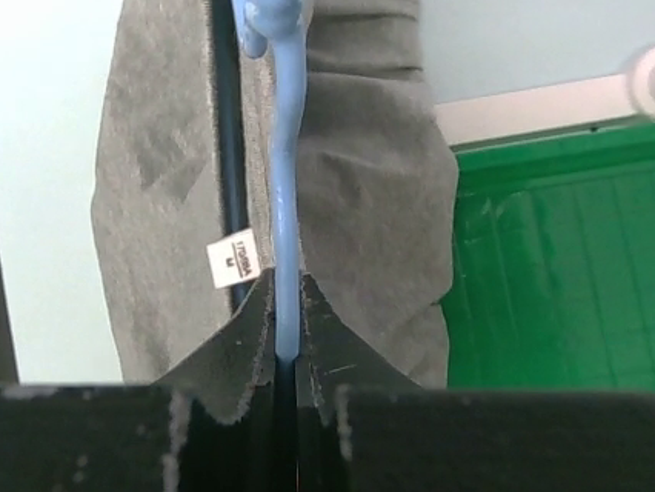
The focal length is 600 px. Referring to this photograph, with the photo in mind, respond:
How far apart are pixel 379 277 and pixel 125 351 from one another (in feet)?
0.57

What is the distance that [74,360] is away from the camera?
40.0 centimetres

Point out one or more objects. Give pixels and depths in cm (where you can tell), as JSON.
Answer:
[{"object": "blue wire", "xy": [283, 71]}, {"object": "white neck label", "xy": [242, 260]}, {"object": "shirt", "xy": [156, 148], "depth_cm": 38.3}]

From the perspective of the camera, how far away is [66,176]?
0.41 meters

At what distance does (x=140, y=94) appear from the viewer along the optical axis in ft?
1.30

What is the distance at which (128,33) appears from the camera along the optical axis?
408mm

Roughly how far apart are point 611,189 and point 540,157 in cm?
8.3

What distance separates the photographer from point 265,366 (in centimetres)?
8.8

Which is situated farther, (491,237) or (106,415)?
(491,237)

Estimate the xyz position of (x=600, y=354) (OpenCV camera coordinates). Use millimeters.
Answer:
(178, 70, 405)

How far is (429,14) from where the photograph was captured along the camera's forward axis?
0.42m

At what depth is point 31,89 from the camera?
1.349 feet

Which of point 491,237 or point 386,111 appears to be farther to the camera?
point 491,237

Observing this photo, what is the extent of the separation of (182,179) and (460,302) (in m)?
0.20

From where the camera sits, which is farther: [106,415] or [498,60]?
[498,60]

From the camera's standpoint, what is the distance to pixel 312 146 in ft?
1.16

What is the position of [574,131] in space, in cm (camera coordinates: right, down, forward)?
(16.5, -7.7, 40.6)

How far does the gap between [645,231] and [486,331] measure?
0.13m
